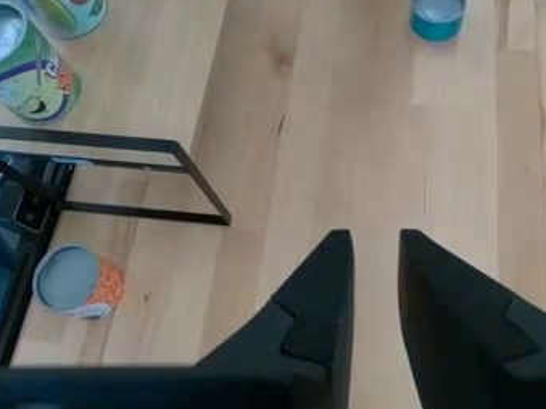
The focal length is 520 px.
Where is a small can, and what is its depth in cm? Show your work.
Pixel: (78, 280)
Opposite edges: (40, 264), (118, 303)
Apparent span = √((118 − 40)² + (303 − 264)²) = 87 px
True span ≈ 8.2 cm
Depth = focal length × true span / apparent span = 520 × 8.2 / 87 = 49.0 cm
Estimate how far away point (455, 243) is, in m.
0.524
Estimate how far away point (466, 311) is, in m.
0.069
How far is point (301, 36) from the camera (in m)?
0.647
